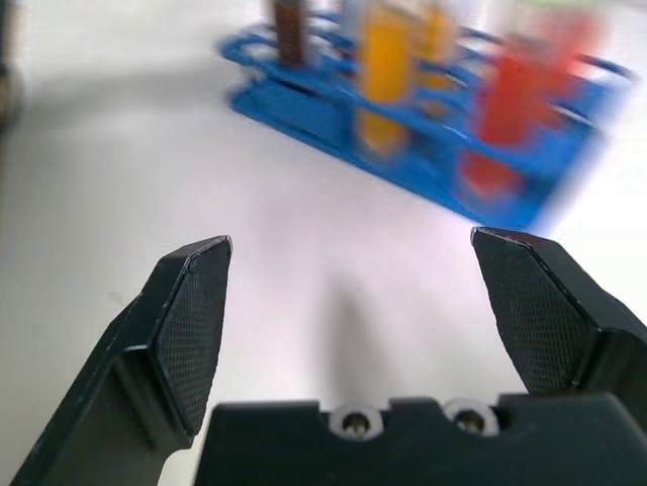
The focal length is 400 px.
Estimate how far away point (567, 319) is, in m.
0.067
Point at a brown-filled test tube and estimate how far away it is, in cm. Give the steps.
Pixel: (286, 34)
Opposite edges: (276, 33), (303, 33)
Span in pixels = 303 - 276 = 27 px
True span ≈ 1.8 cm
Distance = focal length * true span / span in pixels = 400 * 1.8 / 27 = 26.7 cm
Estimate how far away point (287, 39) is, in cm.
25.4
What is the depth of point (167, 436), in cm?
6.9
